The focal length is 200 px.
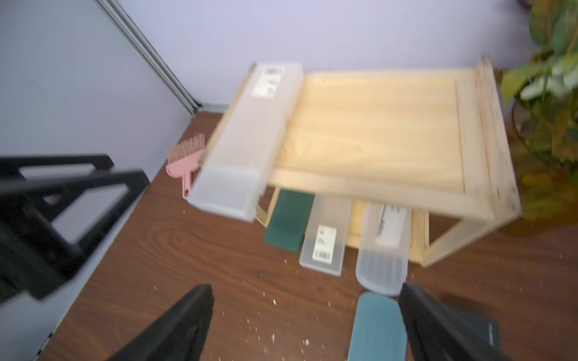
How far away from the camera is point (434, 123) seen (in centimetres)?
22.0

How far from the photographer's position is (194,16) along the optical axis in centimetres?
44.8

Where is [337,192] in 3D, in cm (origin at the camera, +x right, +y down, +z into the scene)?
(4.3, 1.1, 20.7)

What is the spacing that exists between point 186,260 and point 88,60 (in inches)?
19.42

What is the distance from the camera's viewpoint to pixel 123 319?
1.380 ft

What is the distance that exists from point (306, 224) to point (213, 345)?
260mm

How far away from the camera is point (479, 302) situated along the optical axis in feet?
1.025

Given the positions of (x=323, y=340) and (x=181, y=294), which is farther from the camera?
(x=181, y=294)

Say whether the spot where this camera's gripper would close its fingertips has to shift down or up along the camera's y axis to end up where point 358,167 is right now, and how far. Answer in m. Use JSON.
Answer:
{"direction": "up", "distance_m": 0.064}

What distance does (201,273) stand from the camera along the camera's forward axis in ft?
1.423

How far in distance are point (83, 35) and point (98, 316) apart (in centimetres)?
58.5

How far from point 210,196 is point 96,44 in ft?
1.842

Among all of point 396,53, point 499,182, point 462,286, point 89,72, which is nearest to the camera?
point 499,182

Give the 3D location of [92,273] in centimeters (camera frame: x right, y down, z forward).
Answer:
(-49.7, 21.1, 49.2)

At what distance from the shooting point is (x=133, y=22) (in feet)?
1.674

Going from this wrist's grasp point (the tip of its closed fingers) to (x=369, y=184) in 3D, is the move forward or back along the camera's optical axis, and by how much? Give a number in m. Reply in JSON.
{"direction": "forward", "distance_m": 0.105}

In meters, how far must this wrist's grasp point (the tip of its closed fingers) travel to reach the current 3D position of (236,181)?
0.154

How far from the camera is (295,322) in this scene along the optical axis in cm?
35.1

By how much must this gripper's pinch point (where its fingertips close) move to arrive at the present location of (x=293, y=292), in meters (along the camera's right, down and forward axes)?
(-0.005, 0.143, 0.281)

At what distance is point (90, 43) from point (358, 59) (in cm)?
61.5

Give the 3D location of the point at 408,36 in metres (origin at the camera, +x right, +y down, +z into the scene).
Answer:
(0.199, -0.241, 0.361)

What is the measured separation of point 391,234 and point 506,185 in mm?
204

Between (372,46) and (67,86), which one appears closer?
(372,46)

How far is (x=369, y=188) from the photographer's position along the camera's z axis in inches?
7.85

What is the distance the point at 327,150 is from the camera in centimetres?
23.4

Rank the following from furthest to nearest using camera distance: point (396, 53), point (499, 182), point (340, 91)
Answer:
1. point (396, 53)
2. point (340, 91)
3. point (499, 182)

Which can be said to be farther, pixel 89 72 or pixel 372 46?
pixel 89 72
